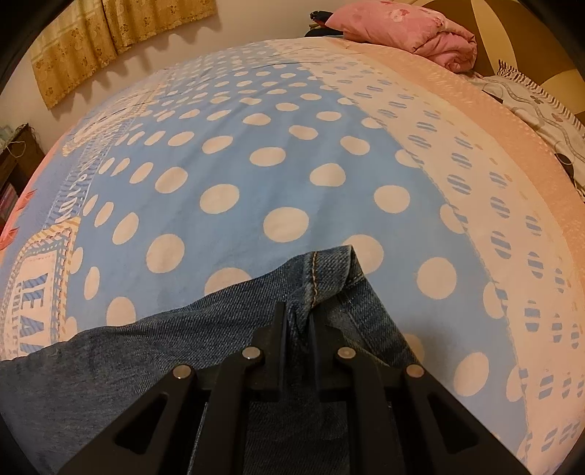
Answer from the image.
Question: depth of the spot at (246, 103)
Answer: 26.7 centimetres

Question: What depth does the camera see the spot at (301, 56) at?
Answer: 42.9 centimetres

Question: Which one is more distant from the lens: the spot at (164, 280) or the spot at (423, 102)?
Answer: The spot at (423, 102)

